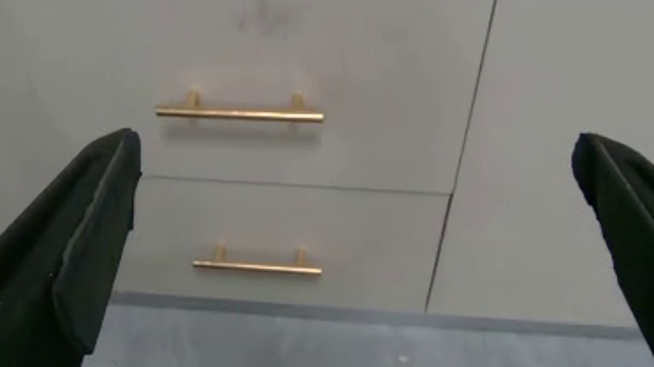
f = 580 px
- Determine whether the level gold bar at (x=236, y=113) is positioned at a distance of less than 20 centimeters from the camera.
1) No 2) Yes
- 1
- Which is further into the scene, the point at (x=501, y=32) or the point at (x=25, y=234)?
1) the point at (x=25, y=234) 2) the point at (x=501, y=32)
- 2
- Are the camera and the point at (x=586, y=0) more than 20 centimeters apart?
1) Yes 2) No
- 1
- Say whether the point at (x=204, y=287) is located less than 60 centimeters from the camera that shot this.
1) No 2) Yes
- 1
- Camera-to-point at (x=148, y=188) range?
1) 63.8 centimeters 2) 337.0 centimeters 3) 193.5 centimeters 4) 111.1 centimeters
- 1
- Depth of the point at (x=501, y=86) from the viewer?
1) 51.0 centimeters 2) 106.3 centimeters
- 1
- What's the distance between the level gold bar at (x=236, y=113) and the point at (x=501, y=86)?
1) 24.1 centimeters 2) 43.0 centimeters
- 1
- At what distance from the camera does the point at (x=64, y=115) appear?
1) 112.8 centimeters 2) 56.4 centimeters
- 2
